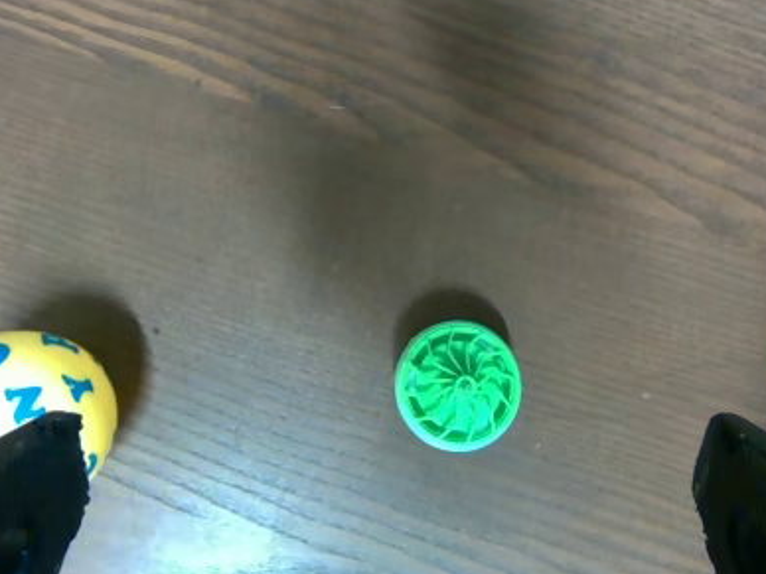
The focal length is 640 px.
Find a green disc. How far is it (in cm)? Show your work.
Position in the image: (459, 377)
Edge pixels: (458, 322), (458, 450)
Apparent span = 450 − 322 = 128 px
Actual span ≈ 5.1 cm
Depth = focal length × actual span ÷ apparent span = 640 × 5.1 ÷ 128 = 25.5 cm
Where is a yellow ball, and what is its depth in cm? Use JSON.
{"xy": [24, 375], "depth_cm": 21.9}
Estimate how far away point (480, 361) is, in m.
0.26
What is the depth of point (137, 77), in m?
0.30
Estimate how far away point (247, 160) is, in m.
0.30
